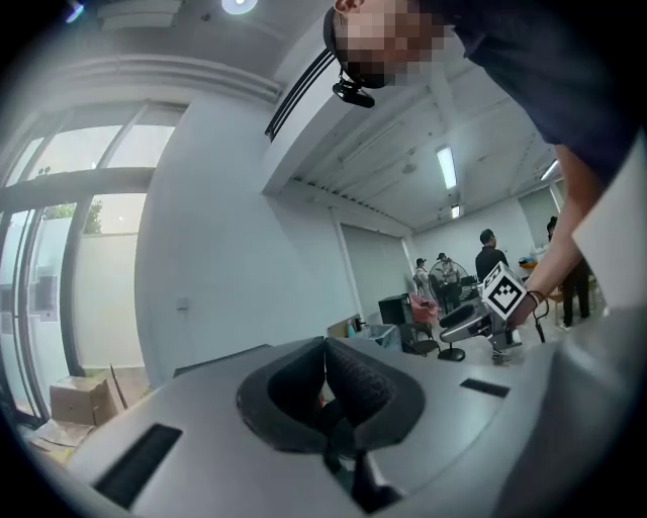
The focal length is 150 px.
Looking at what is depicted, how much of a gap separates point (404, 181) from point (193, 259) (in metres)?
3.248

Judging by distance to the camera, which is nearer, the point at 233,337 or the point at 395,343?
the point at 233,337

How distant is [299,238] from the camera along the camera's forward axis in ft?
6.200

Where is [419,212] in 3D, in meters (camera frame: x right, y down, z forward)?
(2.859, -1.403, 3.986)

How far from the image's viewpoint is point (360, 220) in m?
3.157

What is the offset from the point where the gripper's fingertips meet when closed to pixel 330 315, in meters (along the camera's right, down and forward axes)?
(0.085, 0.635, 1.733)

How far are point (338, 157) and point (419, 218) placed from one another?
13.047 feet

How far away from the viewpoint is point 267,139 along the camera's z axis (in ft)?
6.656

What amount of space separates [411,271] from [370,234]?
270.0 centimetres

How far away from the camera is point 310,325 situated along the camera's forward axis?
1624 millimetres

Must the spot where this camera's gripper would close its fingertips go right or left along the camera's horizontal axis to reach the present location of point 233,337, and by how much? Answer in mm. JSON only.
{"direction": "left", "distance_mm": 756}

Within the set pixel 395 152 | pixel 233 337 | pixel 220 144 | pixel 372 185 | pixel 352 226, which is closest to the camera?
pixel 233 337

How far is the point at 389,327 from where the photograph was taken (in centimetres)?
184.4

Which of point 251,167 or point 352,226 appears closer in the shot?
point 251,167

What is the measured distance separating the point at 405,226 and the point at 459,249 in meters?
2.031

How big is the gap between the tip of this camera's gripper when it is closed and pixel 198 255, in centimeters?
145.2

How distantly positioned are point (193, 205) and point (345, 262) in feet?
6.704

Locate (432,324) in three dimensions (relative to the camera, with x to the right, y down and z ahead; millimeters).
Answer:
(2524, 1479, 2925)

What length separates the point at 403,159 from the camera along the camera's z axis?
1.859 meters

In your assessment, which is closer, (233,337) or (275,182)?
(233,337)

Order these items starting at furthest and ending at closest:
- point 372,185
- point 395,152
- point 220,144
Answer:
point 372,185, point 395,152, point 220,144

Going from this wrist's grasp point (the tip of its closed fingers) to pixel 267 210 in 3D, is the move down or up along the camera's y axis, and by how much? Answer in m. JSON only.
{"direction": "up", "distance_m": 0.630}

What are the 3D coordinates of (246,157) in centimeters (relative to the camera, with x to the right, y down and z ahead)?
(-101.4, -136.8, 167.8)

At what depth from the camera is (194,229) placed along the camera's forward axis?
1.115 metres

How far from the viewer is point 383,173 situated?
2.146m

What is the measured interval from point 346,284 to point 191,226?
199.5cm

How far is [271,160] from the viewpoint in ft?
4.875
